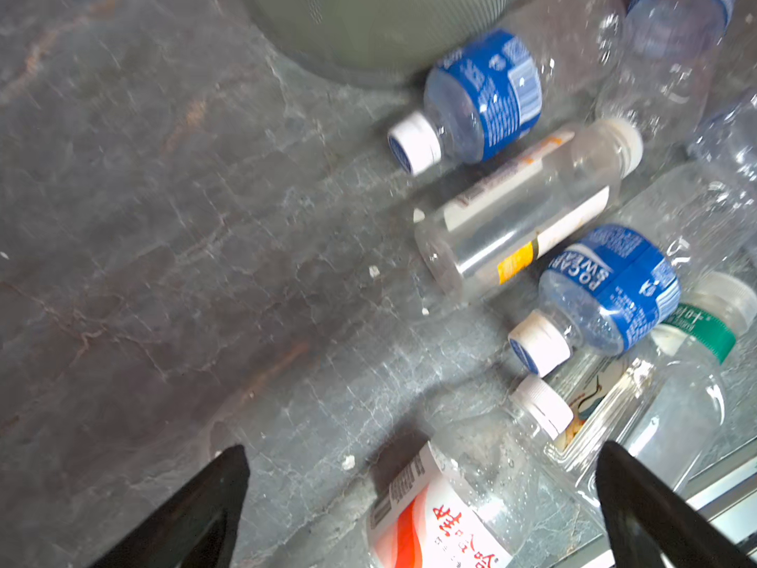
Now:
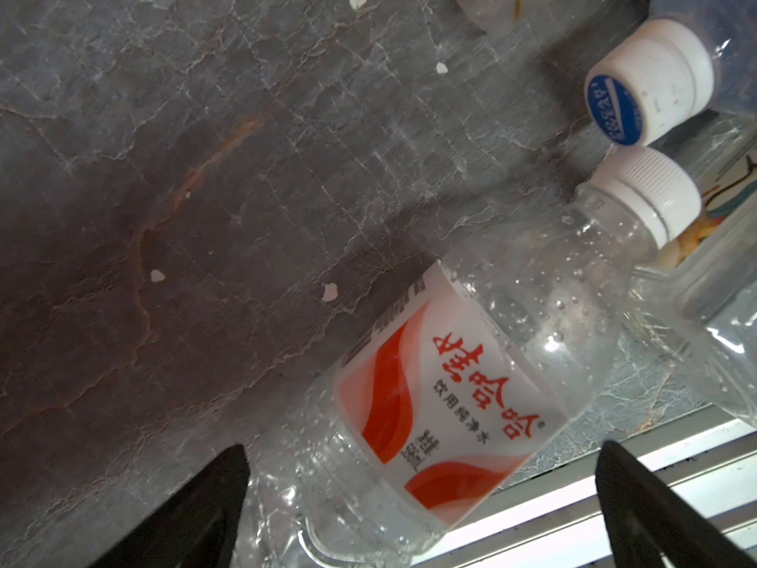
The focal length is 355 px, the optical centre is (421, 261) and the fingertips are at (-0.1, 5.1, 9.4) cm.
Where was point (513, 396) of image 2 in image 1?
[480, 543]
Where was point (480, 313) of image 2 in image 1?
[459, 490]
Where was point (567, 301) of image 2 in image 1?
[506, 479]
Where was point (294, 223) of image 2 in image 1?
[327, 413]
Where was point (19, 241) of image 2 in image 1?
[112, 433]
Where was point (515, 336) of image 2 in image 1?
[479, 503]
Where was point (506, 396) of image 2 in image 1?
[475, 543]
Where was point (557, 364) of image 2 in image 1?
[502, 520]
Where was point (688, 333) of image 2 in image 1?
[572, 493]
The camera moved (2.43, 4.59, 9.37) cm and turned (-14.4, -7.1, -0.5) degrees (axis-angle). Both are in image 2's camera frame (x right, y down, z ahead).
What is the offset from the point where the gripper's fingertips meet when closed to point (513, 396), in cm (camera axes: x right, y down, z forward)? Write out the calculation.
Match in image 1: (480, 543)
Lens distortion: small, but non-square pixels can throw off triangulation
Depth by eye ~ 9.6 cm
Right of the camera ~ 2.5 cm
Down from the camera ~ 3.4 cm
From the fingertips = (right, down, depth) - fingertips = (2.5, 3.4, 9.6) - (-0.1, 5.1, 9.4) = (2.6, -1.7, 0.2) cm
Between the fingers? maybe
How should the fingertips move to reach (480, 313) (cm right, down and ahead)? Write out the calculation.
Match in image 1: (459, 490)
Lens distortion: small, but non-square pixels can throw off triangulation
Depth by eye ~ 9.8 cm
Right of the camera = (x - centre x) * depth / focal length = (480 - 421) * 9.8 / 355 = 1.6 cm
Down from the camera = (y - centre y) * depth / focal length = (313 - 261) * 9.8 / 355 = 1.4 cm
From the fingertips = (right, down, depth) - fingertips = (1.6, 1.4, 9.8) - (-0.1, 5.1, 9.4) = (1.7, -3.7, 0.4) cm
Between the fingers? no
